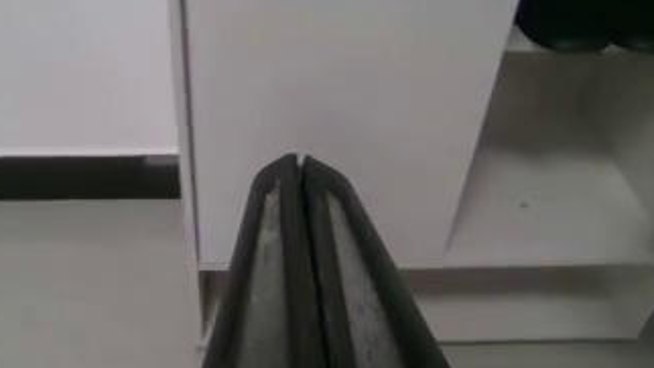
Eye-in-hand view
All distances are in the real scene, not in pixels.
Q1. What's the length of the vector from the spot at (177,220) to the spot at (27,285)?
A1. approx. 19.9 cm

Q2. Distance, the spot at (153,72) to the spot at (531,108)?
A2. approx. 45.5 cm

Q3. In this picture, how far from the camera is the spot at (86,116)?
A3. approx. 77.2 cm

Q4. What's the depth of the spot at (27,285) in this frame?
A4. approx. 72.9 cm

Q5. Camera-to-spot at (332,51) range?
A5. approx. 47.1 cm

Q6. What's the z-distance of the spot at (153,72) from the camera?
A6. approx. 74.7 cm

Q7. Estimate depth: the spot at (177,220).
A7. approx. 83.2 cm

